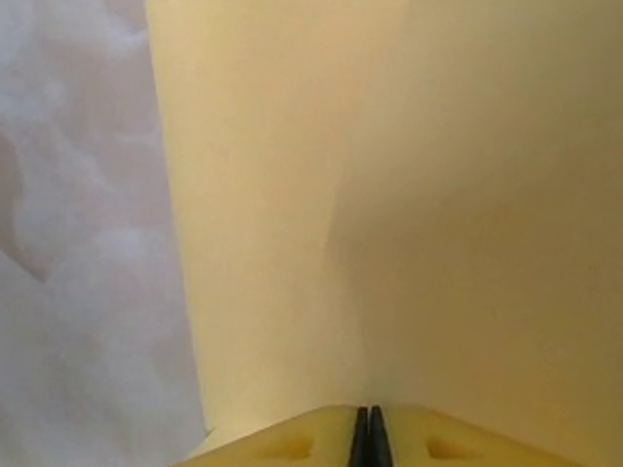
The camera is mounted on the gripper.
Compute the norm of the vector from the spot at (x=275, y=465) to the spot at (x=586, y=165). Use m. Roughly is fine.
Answer: 0.04 meters.
How far does the camera sit from the paper seen at (x=536, y=171), in m? Roughly is fine.
Answer: 0.07 meters.
How far is the spot at (x=586, y=165) from me, looking through this camera, in m? Roughly is fine.
Answer: 0.07 meters.
So how far away from us is the spot at (x=19, y=451) in this picture, in m? Roughly is fine.
Answer: 0.17 meters.
What depth does the camera see the spot at (x=275, y=465) at, in m? Roughly is fine.
Answer: 0.08 meters.
Depth of the spot at (x=248, y=416) from the viewer, in m? Roughly is fine.
Answer: 0.11 meters.
Report the depth value at the spot at (x=351, y=285). Use m. Roughly is fine.
Answer: 0.09 meters.
